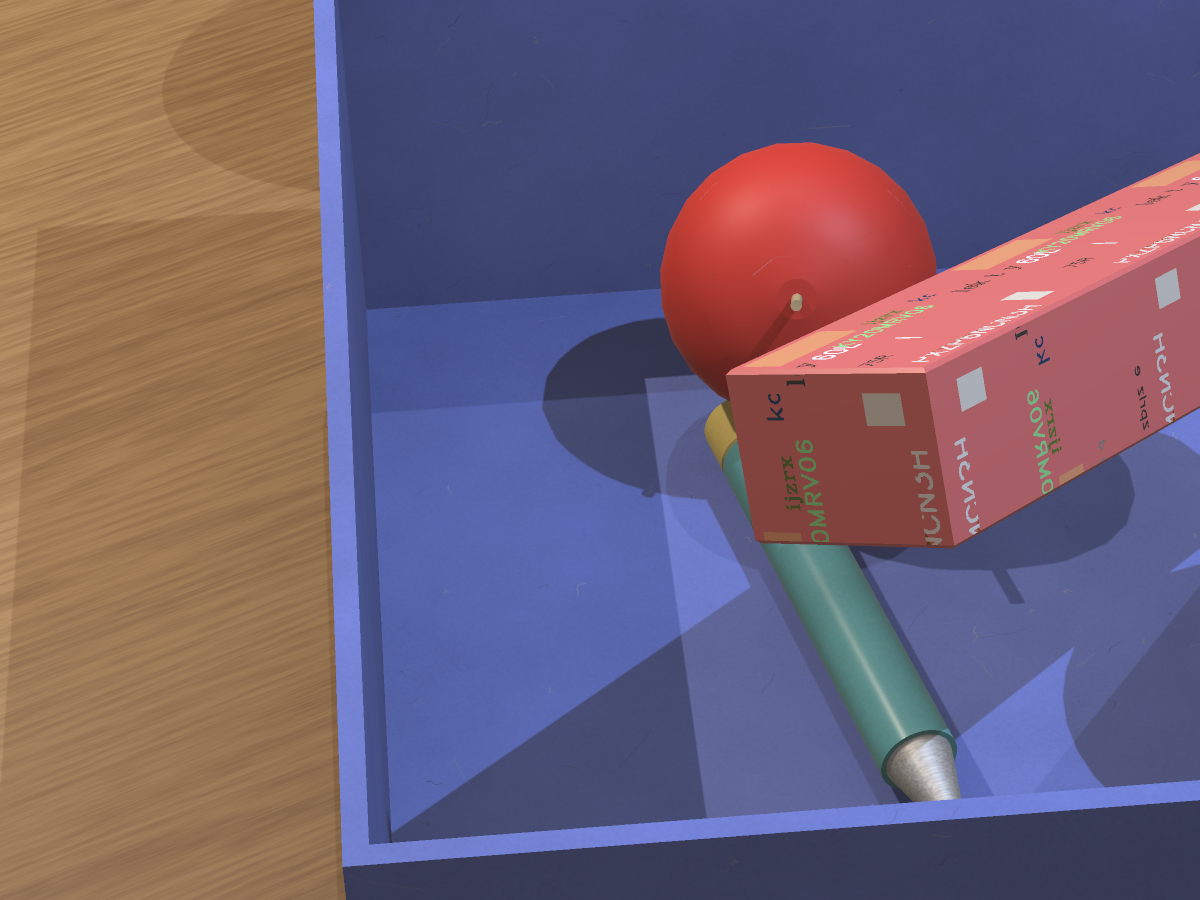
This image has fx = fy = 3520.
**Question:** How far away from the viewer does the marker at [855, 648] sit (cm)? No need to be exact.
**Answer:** ~77cm

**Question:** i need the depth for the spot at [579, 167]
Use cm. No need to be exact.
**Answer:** ~86cm

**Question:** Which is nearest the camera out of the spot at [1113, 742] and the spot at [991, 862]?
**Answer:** The spot at [991, 862]

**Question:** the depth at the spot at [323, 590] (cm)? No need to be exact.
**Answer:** ~82cm

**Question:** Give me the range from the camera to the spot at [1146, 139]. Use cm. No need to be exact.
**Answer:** ~87cm

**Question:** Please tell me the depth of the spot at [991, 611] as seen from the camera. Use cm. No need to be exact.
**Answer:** ~80cm

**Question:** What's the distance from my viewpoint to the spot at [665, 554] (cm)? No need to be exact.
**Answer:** ~81cm

